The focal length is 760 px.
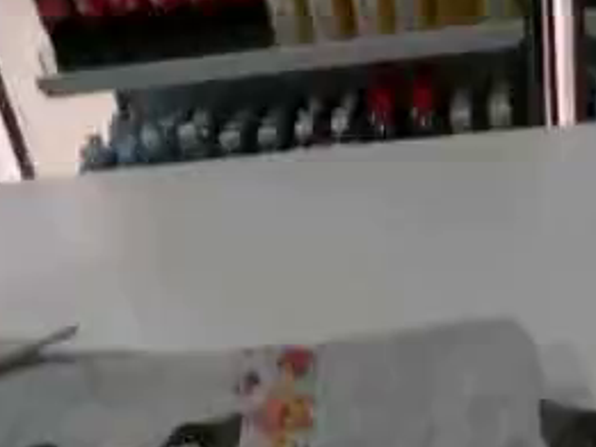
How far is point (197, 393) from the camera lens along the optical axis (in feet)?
1.10

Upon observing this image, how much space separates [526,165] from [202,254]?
0.735 feet

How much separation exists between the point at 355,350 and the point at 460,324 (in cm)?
5.0

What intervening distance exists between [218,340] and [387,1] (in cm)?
102.3

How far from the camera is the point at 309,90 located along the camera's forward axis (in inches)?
62.12

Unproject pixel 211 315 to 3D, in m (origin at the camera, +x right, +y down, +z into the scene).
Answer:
(-0.044, 0.048, 0.397)

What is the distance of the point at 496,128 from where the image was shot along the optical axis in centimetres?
129.9

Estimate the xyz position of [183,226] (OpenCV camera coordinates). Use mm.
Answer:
(-74, 3, 514)

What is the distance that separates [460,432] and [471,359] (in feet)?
0.15

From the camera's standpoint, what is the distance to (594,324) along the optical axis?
0.32 metres

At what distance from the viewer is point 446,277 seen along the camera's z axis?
1.265 ft

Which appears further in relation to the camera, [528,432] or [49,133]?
[49,133]

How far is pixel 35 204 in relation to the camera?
61.4 centimetres

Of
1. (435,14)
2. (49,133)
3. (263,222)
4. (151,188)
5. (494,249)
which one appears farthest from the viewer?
(49,133)

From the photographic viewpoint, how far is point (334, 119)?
1399 millimetres

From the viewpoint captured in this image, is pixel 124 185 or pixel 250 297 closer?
pixel 250 297

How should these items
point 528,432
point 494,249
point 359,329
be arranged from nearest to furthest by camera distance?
point 528,432 < point 359,329 < point 494,249

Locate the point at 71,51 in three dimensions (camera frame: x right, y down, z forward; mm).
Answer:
(-414, -316, 1471)

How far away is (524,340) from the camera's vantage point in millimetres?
318

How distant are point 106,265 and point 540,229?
261mm

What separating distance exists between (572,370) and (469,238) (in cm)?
13.8

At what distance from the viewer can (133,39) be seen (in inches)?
56.64

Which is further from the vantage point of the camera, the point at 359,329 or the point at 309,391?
the point at 359,329
